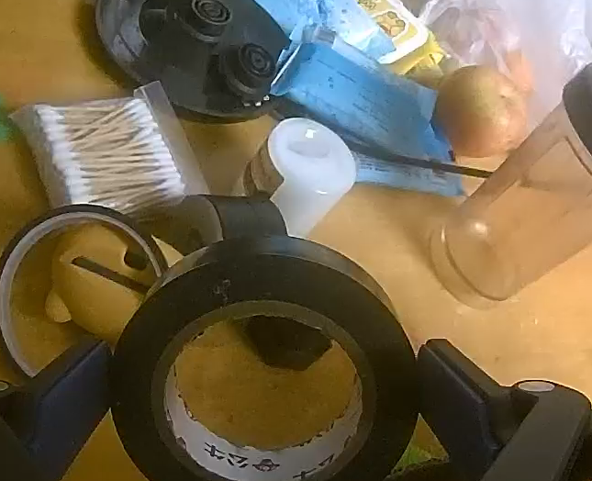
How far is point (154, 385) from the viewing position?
0.442 ft

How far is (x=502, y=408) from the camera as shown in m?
0.11

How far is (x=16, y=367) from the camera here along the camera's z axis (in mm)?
251

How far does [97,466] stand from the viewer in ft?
0.78

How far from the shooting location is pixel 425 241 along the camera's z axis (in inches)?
14.75

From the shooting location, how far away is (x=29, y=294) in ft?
0.90

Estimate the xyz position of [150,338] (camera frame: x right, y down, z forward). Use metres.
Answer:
(-0.029, 0.020, 0.133)

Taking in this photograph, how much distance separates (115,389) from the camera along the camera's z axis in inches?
5.29

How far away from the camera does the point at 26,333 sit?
0.26m

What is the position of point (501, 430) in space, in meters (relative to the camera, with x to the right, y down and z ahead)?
(0.035, 0.032, 0.109)

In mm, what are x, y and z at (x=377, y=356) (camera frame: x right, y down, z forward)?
(16, 23, 136)

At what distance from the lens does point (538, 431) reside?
0.299 ft
